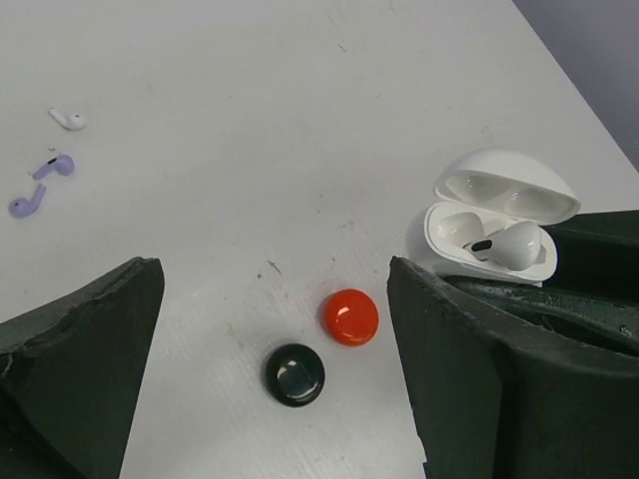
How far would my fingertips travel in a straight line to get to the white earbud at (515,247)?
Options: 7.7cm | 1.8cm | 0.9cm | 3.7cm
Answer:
7.7cm
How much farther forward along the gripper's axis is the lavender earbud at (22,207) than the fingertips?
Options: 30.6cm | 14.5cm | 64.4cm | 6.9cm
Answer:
14.5cm
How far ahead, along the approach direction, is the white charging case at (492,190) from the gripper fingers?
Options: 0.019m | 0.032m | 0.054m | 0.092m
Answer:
0.019m
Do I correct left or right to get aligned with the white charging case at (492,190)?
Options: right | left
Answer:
right
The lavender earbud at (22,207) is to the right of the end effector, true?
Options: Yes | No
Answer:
No
